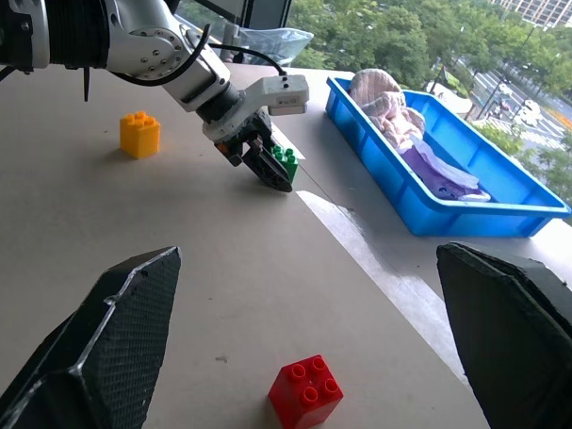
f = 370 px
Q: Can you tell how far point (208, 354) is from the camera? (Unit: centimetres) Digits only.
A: 25.8
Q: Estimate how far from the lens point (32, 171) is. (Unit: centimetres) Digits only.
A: 34.8
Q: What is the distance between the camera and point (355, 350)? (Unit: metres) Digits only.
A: 0.291
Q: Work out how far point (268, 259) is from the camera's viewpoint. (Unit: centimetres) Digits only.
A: 34.1
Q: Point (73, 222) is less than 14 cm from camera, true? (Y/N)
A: N
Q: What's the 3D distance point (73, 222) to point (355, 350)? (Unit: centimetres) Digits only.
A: 25.9
